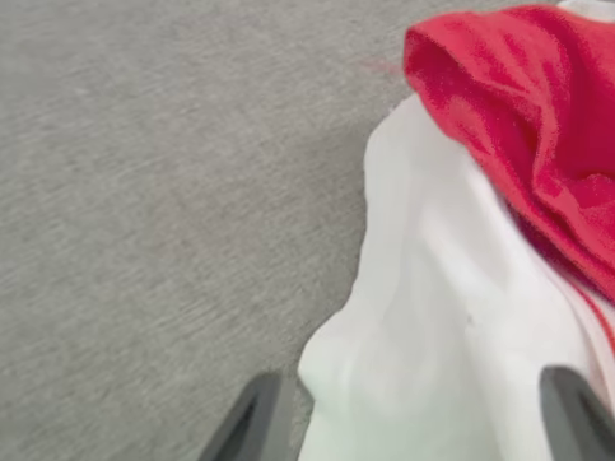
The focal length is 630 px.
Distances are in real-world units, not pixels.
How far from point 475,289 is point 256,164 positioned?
10.5 centimetres

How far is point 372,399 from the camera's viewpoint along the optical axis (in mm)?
151

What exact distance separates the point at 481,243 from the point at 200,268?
93 mm

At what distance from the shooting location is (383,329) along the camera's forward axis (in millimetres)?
156

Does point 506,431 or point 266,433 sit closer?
point 266,433

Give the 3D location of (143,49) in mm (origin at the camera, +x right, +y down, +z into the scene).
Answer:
(-56, -63, 239)

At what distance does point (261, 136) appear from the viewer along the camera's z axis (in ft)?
0.72

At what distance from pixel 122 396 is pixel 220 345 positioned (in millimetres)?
28

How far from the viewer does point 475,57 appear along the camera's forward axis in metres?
0.14

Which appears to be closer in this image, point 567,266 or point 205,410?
point 567,266

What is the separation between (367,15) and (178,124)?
0.284 feet

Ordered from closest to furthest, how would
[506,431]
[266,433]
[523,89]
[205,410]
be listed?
[266,433] < [506,431] < [523,89] < [205,410]

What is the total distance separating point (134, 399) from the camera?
0.17 metres

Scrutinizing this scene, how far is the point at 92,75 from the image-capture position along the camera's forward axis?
0.762ft

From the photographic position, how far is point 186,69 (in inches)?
9.22

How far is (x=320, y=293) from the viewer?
0.19 metres

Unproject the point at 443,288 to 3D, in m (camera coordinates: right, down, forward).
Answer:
(0.030, 0.013, 0.135)

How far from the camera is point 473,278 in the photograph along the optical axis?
0.424ft

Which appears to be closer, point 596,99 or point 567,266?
point 567,266

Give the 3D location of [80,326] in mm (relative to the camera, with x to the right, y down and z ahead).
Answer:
(-62, 27, 185)

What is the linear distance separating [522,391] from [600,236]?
0.04 meters

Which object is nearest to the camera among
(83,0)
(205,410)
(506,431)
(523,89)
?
(506,431)

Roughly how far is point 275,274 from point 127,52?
10.1cm
